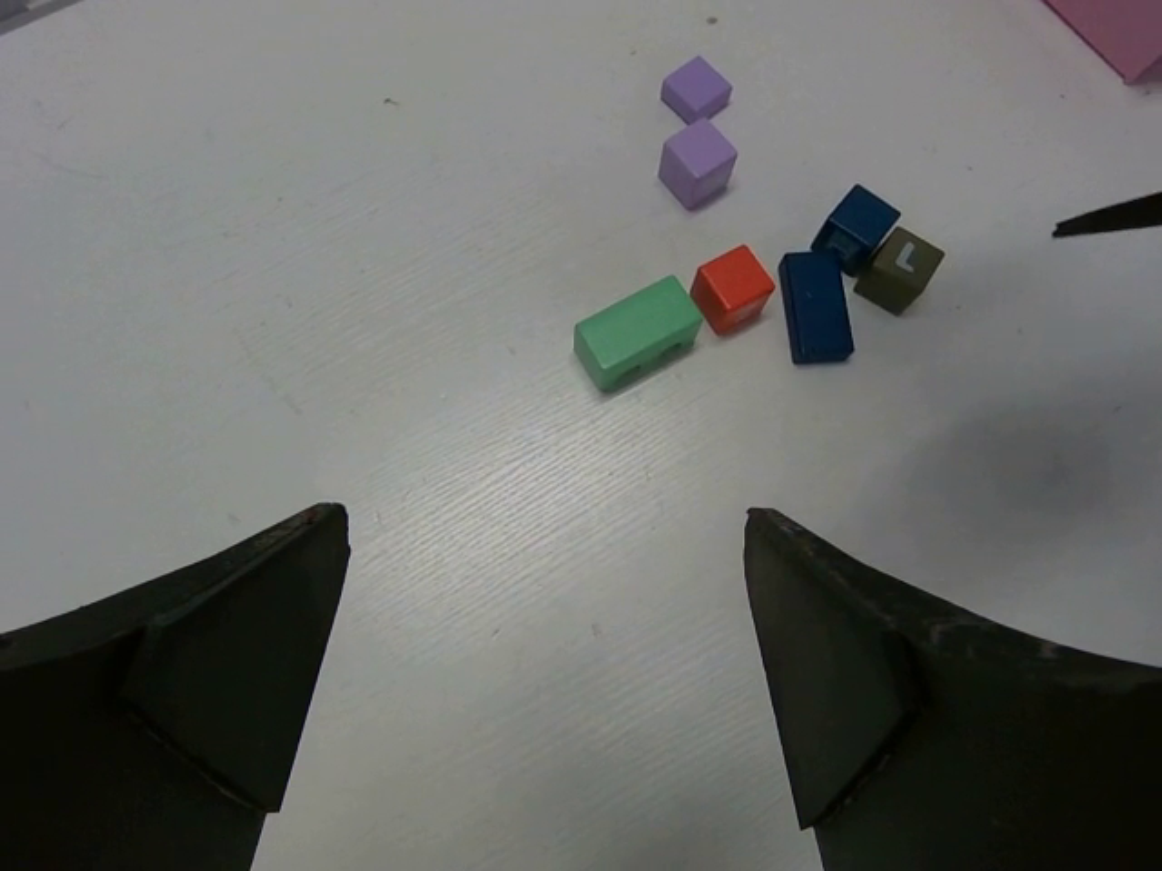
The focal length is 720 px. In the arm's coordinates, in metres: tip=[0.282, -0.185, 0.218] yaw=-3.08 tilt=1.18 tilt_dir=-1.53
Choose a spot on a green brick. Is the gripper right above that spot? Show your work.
Green brick: at (630, 336)
Where the gripper would land: (542, 602)
Offset right in the image ≈ 0.043 m
Offset up in the image ≈ 0.127 m
Image right, in the arm's axes = (cos(yaw), sin(yaw)) = (cos(-3.08), sin(-3.08)) = (-0.998, -0.062)
Image up, in the arm's axes = (-sin(yaw), cos(yaw)) = (0.062, -0.998)
Move = offset right × image right + offset up × image up = 0.043 × (-0.998, -0.062) + 0.127 × (0.062, -0.998) = (-0.035, -0.129) m
Goal = tip + move = (0.282, -0.185) + (-0.035, -0.129) = (0.247, -0.314) m
Length of the move = √((-0.035)² + (-0.129)²) = 0.134 m
Lined up (within 0.02 m)? 0.134 ≥ 0.02, so no
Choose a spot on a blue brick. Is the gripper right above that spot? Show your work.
Blue brick: at (861, 218)
Where the gripper would land: (542, 602)
Offset right in the image ≈ 0.166 m
Offset up in the image ≈ 0.195 m
Image right, in the arm's axes = (cos(yaw), sin(yaw)) = (cos(-3.08), sin(-3.08)) = (-0.998, -0.062)
Image up, in the arm's axes = (-sin(yaw), cos(yaw)) = (0.062, -0.998)
Move = offset right × image right + offset up × image up = 0.166 × (-0.998, -0.062) + 0.195 × (0.062, -0.998) = (-0.154, -0.205) m
Goal = tip + move = (0.282, -0.185) + (-0.154, -0.205) = (0.128, -0.390) m
Length of the move = √((-0.154)² + (-0.205)²) = 0.256 m
Lined up (within 0.02 m)? 0.256 ≥ 0.02, so no
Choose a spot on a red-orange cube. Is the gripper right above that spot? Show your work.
Red-orange cube: at (732, 289)
Where the gripper would land: (542, 602)
Offset right in the image ≈ 0.095 m
Offset up in the image ≈ 0.153 m
Image right, in the arm's axes = (cos(yaw), sin(yaw)) = (cos(-3.08), sin(-3.08)) = (-0.998, -0.062)
Image up, in the arm's axes = (-sin(yaw), cos(yaw)) = (0.062, -0.998)
Move = offset right × image right + offset up × image up = 0.095 × (-0.998, -0.062) + 0.153 × (0.062, -0.998) = (-0.085, -0.159) m
Goal = tip + move = (0.282, -0.185) + (-0.085, -0.159) = (0.197, -0.344) m
Length of the move = √((-0.085)² + (-0.159)²) = 0.180 m
Lined up (within 0.02 m)? 0.180 ≥ 0.02, so no
